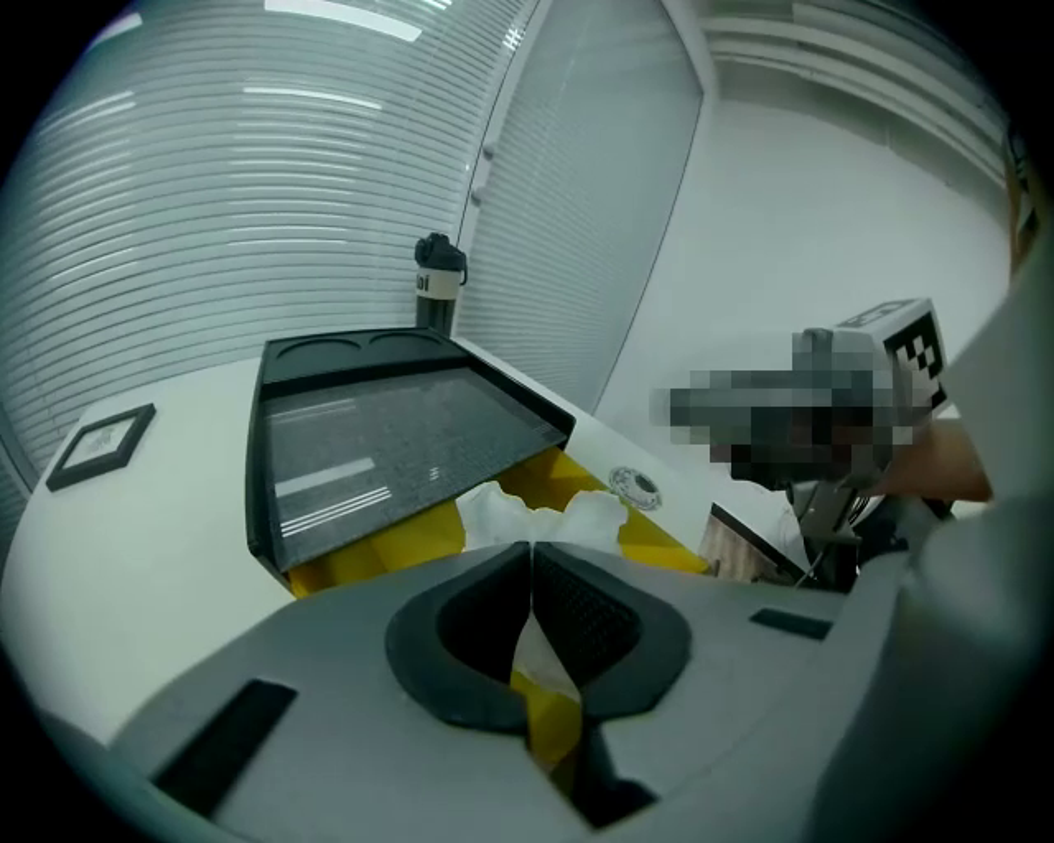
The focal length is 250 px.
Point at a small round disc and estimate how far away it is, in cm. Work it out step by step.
Pixel: (634, 486)
Endpoints: (612, 470), (660, 505)
Apparent span = √((660 − 612)² + (505 − 470)²) = 59 px
Actual span ≈ 6.6 cm
Depth = focal length × actual span ÷ apparent span = 250 × 6.6 ÷ 59 = 28.0 cm
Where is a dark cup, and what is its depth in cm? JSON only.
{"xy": [437, 282], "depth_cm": 38.2}
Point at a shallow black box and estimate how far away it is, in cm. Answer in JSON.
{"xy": [396, 437], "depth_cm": 14.8}
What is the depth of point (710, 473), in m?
1.175
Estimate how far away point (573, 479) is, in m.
0.196
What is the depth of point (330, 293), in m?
0.339
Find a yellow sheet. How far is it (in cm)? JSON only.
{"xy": [567, 486], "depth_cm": 20.1}
